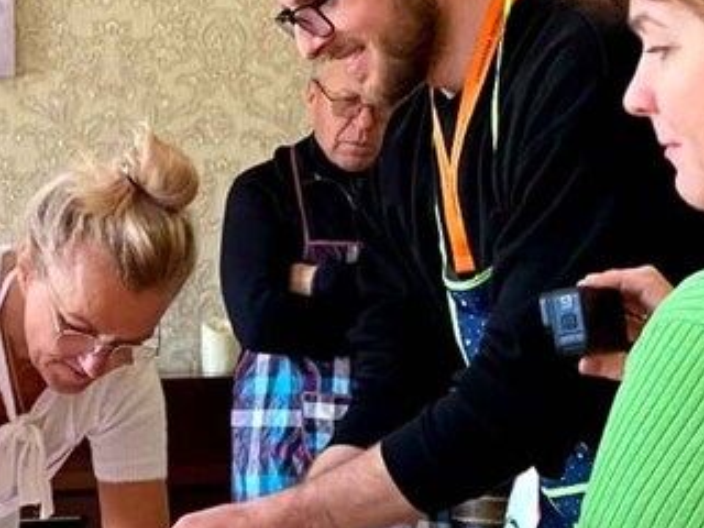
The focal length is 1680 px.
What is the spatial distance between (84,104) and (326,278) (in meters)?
0.93

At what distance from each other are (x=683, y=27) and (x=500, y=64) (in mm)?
693

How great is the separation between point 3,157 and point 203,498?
35.9 inches

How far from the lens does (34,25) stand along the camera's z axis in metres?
3.81

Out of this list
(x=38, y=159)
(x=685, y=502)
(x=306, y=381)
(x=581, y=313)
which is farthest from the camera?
(x=38, y=159)

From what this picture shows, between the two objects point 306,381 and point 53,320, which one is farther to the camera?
point 306,381

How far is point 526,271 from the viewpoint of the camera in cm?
176

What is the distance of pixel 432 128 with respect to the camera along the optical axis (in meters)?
1.97

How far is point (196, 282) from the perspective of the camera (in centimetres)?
395

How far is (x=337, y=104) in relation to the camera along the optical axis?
324 cm

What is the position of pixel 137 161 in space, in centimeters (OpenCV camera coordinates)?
(-25, -12, 195)

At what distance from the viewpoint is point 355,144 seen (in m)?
3.31

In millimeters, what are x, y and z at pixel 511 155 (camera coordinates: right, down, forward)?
(163, -113, 1819)

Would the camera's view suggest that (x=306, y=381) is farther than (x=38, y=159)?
No

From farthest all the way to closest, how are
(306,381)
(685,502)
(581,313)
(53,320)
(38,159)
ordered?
(38,159), (306,381), (53,320), (581,313), (685,502)

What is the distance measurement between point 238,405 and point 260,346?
173mm

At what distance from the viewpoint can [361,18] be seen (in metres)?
1.91

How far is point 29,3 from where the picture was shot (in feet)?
12.5

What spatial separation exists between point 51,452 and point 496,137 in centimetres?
72

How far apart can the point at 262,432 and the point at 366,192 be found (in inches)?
22.0

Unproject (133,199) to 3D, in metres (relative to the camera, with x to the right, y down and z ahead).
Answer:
(-0.25, -0.08, 1.93)

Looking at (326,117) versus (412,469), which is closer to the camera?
(412,469)

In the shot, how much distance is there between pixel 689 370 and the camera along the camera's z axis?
1.07 m
